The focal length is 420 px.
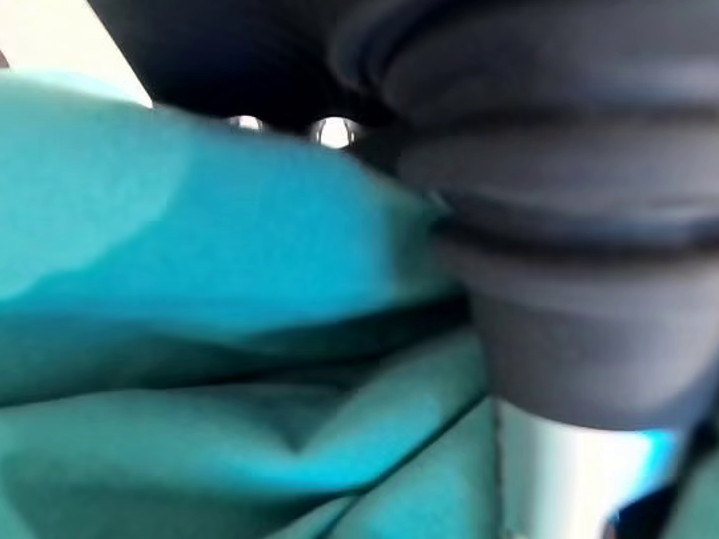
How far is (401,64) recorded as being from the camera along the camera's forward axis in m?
0.066

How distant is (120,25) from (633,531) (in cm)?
13.9

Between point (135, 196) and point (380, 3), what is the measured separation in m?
0.052

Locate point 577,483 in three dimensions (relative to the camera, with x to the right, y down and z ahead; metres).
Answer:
(0.037, 0.036, 0.068)

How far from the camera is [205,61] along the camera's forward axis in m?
0.086

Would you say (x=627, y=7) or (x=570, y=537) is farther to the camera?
(x=570, y=537)

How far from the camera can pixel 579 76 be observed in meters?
0.051

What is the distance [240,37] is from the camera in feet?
0.259

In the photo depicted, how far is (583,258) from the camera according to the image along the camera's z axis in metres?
0.058

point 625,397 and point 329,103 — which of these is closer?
point 625,397

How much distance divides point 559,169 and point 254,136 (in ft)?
0.176

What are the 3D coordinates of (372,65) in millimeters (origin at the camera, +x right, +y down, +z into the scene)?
(2, -32, 70)

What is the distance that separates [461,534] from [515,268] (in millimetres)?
50

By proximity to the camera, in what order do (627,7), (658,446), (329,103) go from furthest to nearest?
(329,103), (658,446), (627,7)

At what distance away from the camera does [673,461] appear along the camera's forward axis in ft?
0.231

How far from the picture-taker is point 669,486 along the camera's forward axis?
0.073 metres

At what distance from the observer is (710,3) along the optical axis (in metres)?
0.045

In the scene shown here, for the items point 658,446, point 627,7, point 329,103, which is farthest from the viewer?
point 329,103

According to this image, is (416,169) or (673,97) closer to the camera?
(673,97)

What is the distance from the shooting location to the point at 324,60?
0.256 feet

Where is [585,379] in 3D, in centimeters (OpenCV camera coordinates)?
(3.4, 1.7, 6.3)
